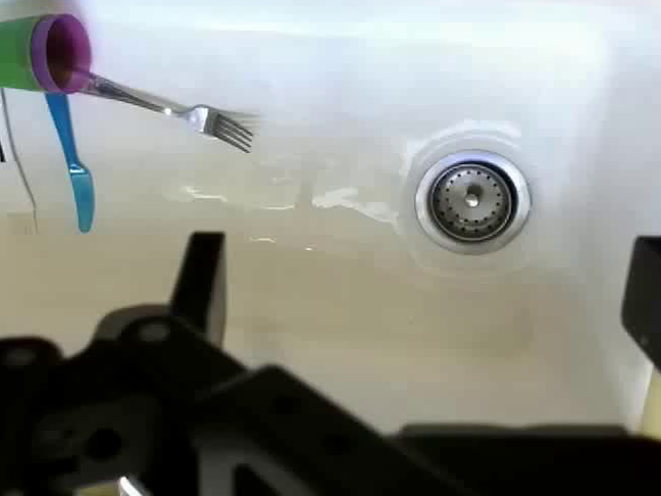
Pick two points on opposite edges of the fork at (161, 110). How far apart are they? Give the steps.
Real size ≈ 18.3 cm
Edges: (79, 90), (253, 134)
Size in pixels = √((253 - 79)² + (134 - 90)²) = 179 px
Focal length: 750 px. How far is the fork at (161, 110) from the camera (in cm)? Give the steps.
Distance = focal length · real size / size in pixels = 750 · 18.3 / 179 = 76.7 cm
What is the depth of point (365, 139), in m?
0.739
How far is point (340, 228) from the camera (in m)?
0.778
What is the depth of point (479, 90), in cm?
70.0
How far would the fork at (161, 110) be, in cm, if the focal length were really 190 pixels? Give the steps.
Distance = focal length · real size / size in pixels = 190 · 18.3 / 179 = 19.4 cm
